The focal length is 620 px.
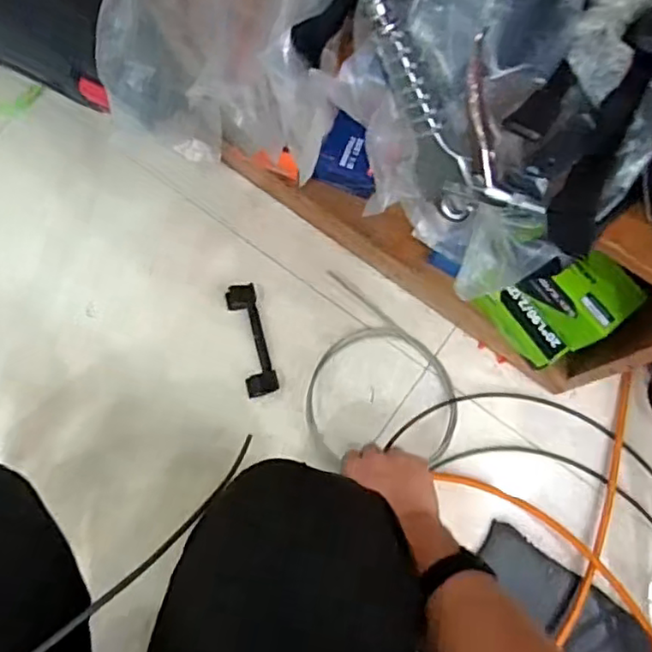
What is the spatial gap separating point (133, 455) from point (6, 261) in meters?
0.29

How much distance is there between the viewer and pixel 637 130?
0.35 meters

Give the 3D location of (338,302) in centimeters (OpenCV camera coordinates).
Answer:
(1.5, -2.8, 74.1)

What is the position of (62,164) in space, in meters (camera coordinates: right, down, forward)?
(-0.331, -0.202, 0.789)

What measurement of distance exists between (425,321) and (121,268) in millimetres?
371

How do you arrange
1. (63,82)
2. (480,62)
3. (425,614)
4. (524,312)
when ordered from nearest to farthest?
(480,62) < (425,614) < (524,312) < (63,82)

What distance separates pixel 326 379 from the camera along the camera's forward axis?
711 millimetres

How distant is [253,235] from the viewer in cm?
74.9

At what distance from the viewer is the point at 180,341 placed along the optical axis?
732 millimetres

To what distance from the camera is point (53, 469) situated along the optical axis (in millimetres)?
699

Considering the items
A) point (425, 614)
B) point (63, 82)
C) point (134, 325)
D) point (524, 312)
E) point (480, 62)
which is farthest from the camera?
point (134, 325)

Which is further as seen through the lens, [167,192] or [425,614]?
[167,192]

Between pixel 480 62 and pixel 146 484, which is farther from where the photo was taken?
pixel 146 484

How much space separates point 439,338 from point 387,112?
0.39 meters

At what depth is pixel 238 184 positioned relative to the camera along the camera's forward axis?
0.76 m

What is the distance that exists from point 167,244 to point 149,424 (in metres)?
0.21

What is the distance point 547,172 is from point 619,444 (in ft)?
1.46

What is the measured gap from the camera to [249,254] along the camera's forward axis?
2.443 feet

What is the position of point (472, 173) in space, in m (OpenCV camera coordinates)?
(0.087, -0.091, 0.369)

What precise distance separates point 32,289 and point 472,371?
0.54 meters

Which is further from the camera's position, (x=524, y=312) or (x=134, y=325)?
(x=134, y=325)

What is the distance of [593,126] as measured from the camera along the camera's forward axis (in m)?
0.37

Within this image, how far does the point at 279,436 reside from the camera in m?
0.70
